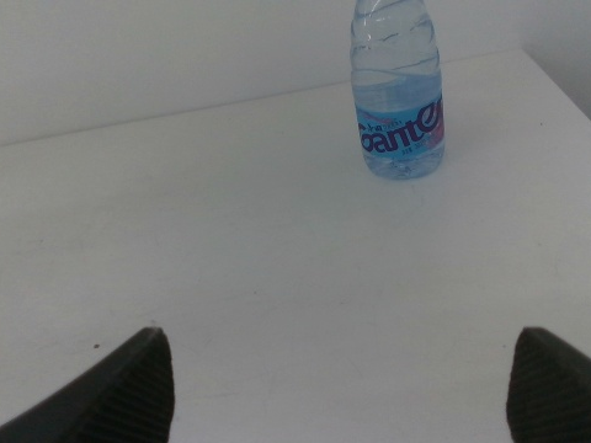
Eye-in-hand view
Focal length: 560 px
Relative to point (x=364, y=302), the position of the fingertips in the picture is lower.
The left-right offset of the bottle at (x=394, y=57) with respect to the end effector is 4.8 centimetres to the right.
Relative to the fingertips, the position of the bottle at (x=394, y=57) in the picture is higher.
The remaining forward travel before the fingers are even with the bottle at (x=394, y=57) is 28.9 centimetres.
